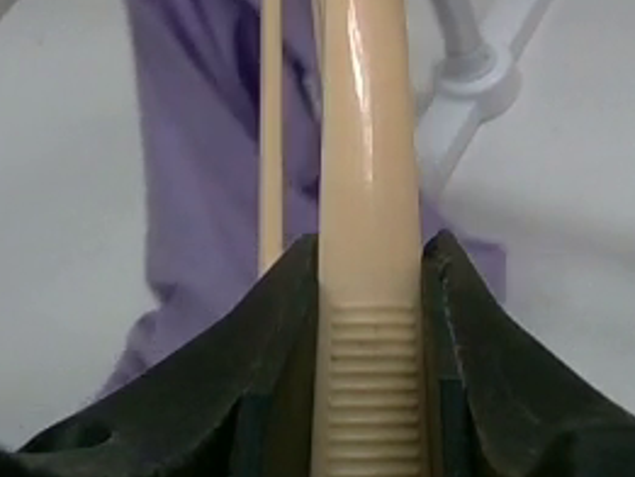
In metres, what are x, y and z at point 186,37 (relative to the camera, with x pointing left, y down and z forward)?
(0.052, -0.081, 0.387)

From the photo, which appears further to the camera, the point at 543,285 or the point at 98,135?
the point at 98,135

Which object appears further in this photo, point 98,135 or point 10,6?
point 10,6

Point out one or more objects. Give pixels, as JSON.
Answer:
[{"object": "hanger", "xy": [361, 264]}]

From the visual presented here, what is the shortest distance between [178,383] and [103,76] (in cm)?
76.8

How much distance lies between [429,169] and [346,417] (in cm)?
50.3

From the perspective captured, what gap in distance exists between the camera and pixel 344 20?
5.41 inches

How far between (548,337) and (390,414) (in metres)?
0.435

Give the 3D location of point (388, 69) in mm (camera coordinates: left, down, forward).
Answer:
(-10, -24, 134)

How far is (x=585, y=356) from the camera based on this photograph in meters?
0.516

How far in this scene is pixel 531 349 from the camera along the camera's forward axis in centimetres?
9.8

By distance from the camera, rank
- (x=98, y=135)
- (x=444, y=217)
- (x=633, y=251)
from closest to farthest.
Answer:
1. (x=633, y=251)
2. (x=444, y=217)
3. (x=98, y=135)

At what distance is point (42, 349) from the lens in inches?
26.54

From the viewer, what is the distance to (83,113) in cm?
80.8

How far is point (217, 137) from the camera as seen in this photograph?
0.398m

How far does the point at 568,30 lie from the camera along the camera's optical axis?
650 millimetres

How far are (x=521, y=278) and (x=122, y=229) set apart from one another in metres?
0.301

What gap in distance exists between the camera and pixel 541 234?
56.7cm
